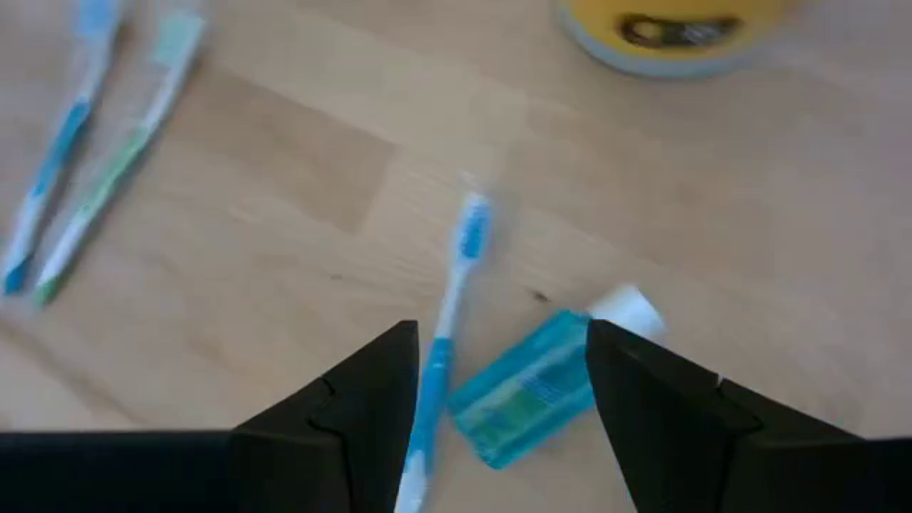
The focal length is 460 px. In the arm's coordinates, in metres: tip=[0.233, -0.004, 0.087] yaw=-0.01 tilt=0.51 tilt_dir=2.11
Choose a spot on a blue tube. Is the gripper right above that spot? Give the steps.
Blue tube: pixel (535, 388)
Spot straight below the gripper: (543, 316)
Error right in the image ≈ -0.003 m
Error up in the image ≈ -0.029 m
Image right, in the arm's axes = (cos(yaw), sin(yaw)) = (cos(-0.01), sin(-0.01)) = (1.000, -0.010)
Image up, in the arm's axes = (-sin(yaw), cos(yaw)) = (0.010, 1.000)
Move = error right × image right + error up × image up = -0.003 × (1.000, -0.010) + (-0.029) × (0.010, 1.000) = (-0.003, -0.029) m
New position = tip + move = (0.233, -0.004) + (-0.003, -0.029) = (0.230, -0.033) m
Distance to move = √((-0.003)² + (-0.029)²) = 0.029 m
Lined up (within 0.02 m)? 0.029 ≥ 0.02, so no
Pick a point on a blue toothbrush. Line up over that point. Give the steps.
Blue toothbrush: pixel (449, 321)
Spot straight below the gripper: (543, 316)
Error right in the image ≈ -0.042 m
Error up in the image ≈ -0.003 m
Image right, in the arm's axes = (cos(yaw), sin(yaw)) = (cos(-0.01), sin(-0.01)) = (1.000, -0.010)
Image up, in the arm's axes = (-sin(yaw), cos(yaw)) = (0.010, 1.000)
Move = error right × image right + error up × image up = -0.042 × (1.000, -0.010) + (-0.003) × (0.010, 1.000) = (-0.042, -0.003) m
New position = tip + move = (0.233, -0.004) + (-0.042, -0.003) = (0.191, -0.007) m
Distance to move = √((-0.042)² + (-0.003)²) = 0.042 m
Lined up already (within 0.02 m)? 0.042 ≥ 0.02, so no
